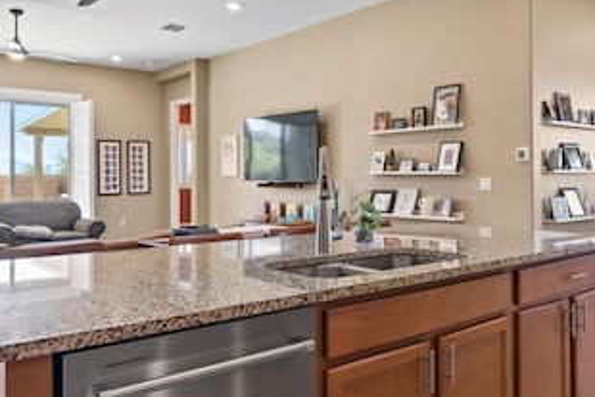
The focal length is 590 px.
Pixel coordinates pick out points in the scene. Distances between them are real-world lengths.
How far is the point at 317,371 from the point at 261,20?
5654 millimetres

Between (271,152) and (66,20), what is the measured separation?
2.69 meters

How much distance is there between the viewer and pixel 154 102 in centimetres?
994

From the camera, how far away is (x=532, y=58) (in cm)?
454

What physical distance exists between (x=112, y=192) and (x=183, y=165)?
1195 millimetres

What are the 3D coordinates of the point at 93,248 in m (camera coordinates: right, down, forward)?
(-1.37, 0.33, 4.17)

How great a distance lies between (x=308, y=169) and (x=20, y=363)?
5.71 m

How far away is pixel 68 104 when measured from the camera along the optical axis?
9257mm

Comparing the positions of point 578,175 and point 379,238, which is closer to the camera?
point 379,238

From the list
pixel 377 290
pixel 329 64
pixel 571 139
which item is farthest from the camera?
pixel 329 64

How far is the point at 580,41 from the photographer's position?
5124 millimetres

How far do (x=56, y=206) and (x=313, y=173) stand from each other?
350 centimetres

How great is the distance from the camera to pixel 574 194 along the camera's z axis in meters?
5.01

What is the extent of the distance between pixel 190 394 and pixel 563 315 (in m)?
1.62

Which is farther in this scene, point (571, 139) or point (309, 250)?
point (571, 139)

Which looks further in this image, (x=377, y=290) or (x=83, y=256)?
(x=83, y=256)

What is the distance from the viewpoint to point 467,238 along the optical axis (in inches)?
106

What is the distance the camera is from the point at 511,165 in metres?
4.74

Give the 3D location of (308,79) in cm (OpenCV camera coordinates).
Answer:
(14, -142, 692)

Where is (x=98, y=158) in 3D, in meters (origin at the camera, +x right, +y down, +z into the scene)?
(-3.02, -0.64, 9.35)

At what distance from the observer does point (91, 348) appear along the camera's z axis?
3.87 ft

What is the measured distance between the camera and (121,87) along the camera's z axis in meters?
9.61

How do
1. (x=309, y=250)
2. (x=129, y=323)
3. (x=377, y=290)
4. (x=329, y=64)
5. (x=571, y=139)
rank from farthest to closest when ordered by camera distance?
(x=329, y=64) → (x=571, y=139) → (x=309, y=250) → (x=377, y=290) → (x=129, y=323)
